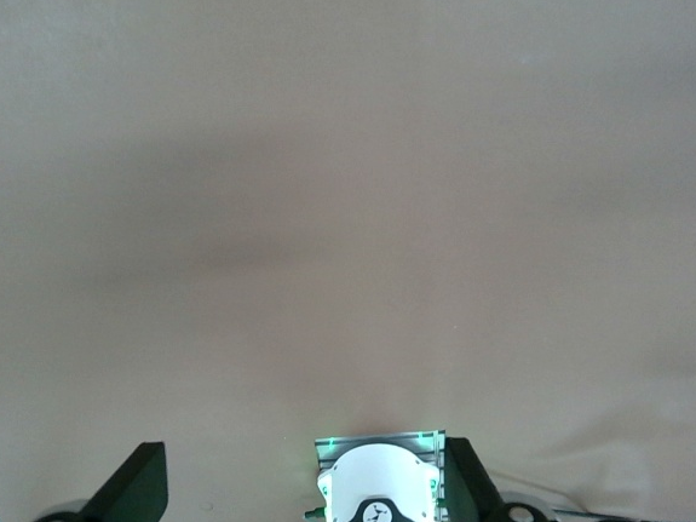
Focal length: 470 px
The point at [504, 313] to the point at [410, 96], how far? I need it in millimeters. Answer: ~293 millimeters.
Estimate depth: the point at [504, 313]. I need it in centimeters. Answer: ~59.6 centimeters.
